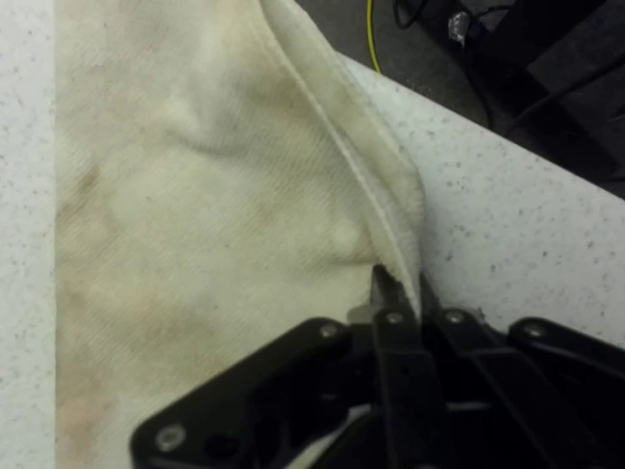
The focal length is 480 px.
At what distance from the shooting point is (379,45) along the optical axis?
1050mm

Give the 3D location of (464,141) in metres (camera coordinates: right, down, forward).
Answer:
(0.058, -0.036, 0.183)

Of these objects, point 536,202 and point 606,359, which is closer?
point 606,359

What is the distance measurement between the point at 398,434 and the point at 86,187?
0.563 ft

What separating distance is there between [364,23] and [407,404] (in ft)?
3.58

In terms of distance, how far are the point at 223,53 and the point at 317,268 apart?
8.8 centimetres

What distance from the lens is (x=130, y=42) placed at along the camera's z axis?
0.19m

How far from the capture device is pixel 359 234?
175mm

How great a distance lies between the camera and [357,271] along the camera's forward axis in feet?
0.59

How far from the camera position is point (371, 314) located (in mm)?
139

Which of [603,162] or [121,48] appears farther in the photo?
[603,162]

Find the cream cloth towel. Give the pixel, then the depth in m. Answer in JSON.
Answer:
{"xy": [200, 214], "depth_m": 0.190}

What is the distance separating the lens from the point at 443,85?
1033 millimetres

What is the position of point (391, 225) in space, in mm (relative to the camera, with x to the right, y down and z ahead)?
(26, -3, 160)

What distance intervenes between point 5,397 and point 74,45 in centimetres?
16.2

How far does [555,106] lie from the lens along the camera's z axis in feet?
3.13

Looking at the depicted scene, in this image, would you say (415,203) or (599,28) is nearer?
(415,203)

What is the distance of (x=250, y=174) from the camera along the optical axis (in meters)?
0.18
